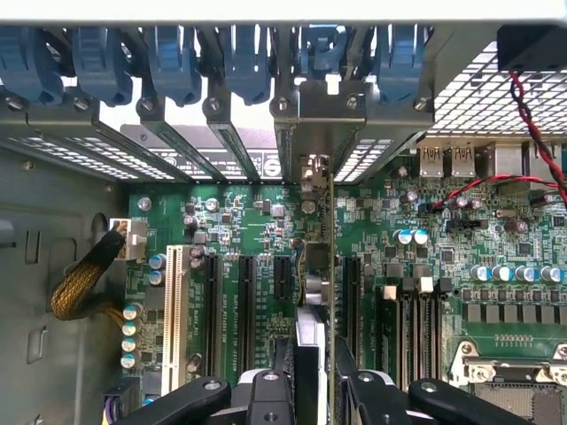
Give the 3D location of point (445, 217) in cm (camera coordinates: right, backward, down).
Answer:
(9.8, -20.8, 0.0)

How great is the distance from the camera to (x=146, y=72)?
0.10 m

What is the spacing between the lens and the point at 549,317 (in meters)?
0.20

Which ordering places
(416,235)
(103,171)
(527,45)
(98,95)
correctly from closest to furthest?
1. (527,45)
2. (98,95)
3. (103,171)
4. (416,235)

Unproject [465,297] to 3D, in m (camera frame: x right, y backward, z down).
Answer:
(0.108, -0.204, 0.047)

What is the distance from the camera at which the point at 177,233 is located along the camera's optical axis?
21.3cm

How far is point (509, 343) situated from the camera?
0.20m

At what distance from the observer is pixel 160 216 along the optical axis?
0.701 ft

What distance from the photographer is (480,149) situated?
0.19m

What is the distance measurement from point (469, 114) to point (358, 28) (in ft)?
0.28

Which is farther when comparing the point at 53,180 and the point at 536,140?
the point at 53,180

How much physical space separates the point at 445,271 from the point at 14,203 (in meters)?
0.22

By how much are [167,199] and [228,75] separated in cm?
13.7

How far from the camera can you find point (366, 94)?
0.332ft

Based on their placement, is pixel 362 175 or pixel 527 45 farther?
pixel 362 175

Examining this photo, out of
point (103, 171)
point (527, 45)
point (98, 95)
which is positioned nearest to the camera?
point (527, 45)

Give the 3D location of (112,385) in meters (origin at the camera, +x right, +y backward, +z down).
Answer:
(-0.102, -0.207, 0.101)

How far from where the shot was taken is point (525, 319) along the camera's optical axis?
19.6cm

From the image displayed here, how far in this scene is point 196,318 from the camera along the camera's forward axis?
20.8 cm

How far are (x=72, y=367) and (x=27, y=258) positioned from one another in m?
0.07

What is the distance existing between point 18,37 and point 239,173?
113 mm

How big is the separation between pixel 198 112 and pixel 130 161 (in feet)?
0.23

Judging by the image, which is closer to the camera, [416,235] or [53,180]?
[53,180]
